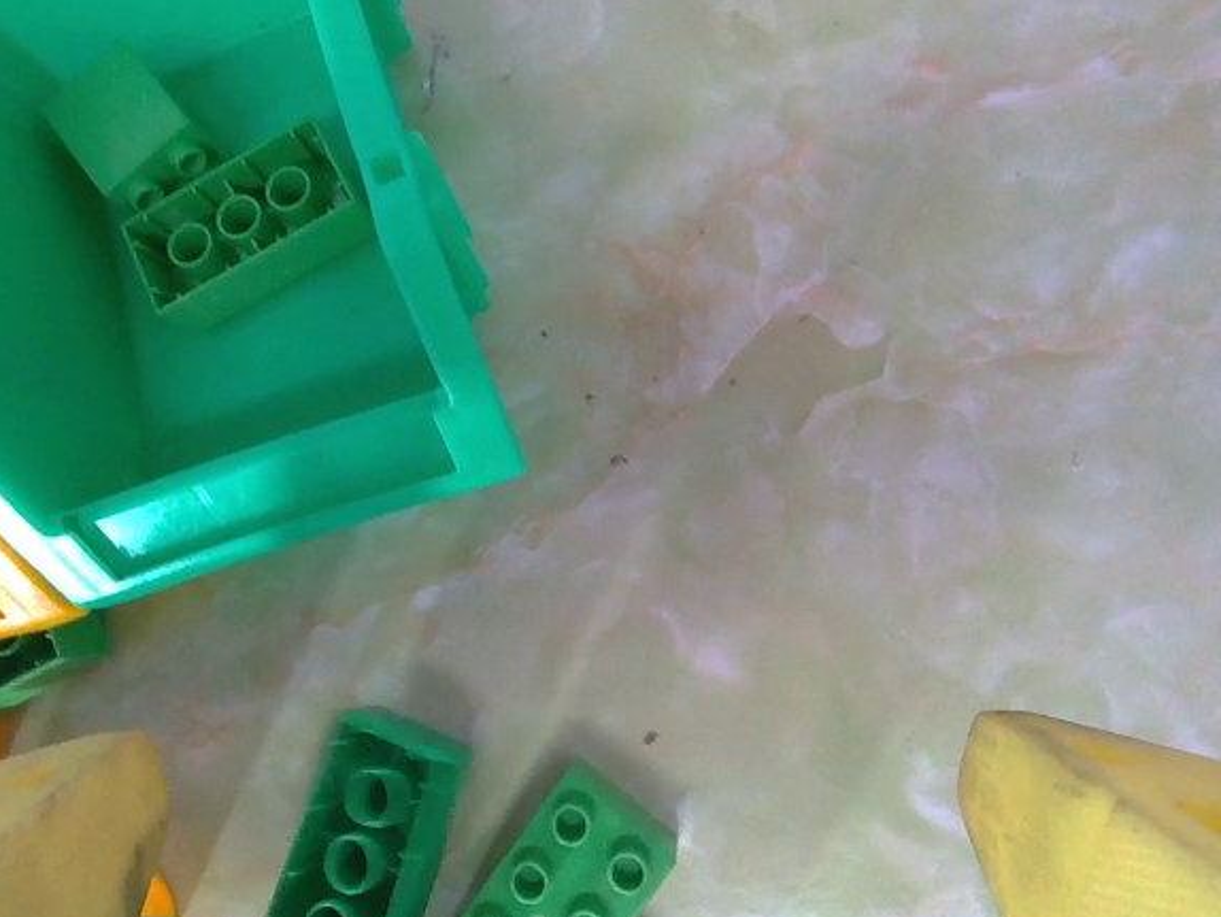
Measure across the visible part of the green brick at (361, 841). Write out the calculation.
Actual size ≈ 3.5 cm
Endpoints: (302, 822), (437, 867)
Apparent size = √((437 − 302)² + (867 − 822)²) = 142 px
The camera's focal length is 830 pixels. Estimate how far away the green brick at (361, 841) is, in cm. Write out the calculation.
Depth = focal length × actual size / apparent size = 830 × 3.5 / 142 = 20.5 cm
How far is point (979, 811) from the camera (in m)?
0.090
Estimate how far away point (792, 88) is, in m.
0.234
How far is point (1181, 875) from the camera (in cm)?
6.2
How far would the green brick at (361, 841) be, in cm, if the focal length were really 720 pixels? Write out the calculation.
Depth = focal length × actual size / apparent size = 720 × 3.5 / 142 = 17.7 cm
